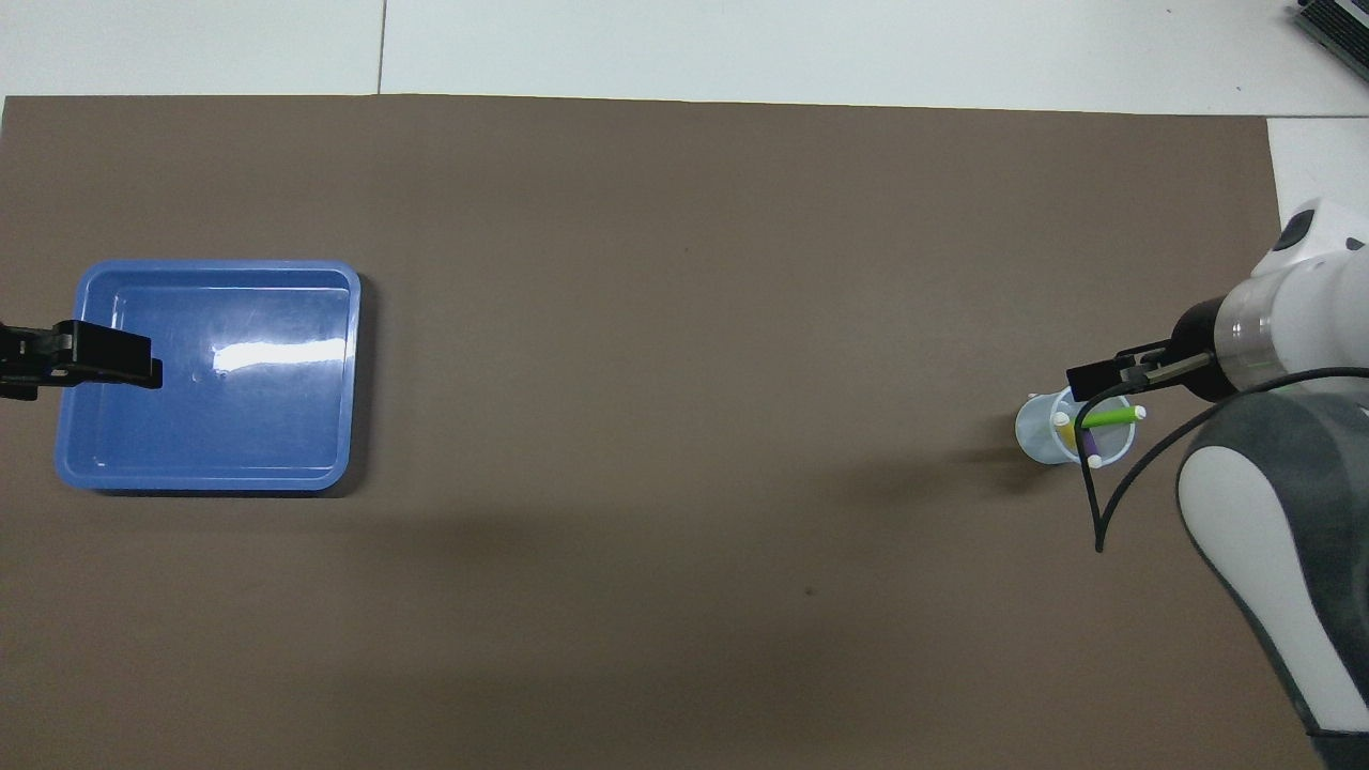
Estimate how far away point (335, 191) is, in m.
0.906
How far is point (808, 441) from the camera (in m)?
0.878
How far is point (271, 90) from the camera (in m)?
0.930
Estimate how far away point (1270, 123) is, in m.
0.939
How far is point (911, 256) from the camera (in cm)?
91.2
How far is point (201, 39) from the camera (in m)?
0.939
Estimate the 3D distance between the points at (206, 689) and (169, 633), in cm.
7.6
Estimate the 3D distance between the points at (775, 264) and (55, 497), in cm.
89.2
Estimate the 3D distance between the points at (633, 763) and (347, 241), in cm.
70.1
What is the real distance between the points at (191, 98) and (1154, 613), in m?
1.330
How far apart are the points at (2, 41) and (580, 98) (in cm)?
74.8
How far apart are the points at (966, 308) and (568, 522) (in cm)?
54.6
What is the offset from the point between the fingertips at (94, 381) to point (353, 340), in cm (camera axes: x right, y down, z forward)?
4.8, -4.9, 31.6
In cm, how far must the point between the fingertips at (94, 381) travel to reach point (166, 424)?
36.8
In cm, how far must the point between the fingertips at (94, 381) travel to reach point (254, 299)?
37.5
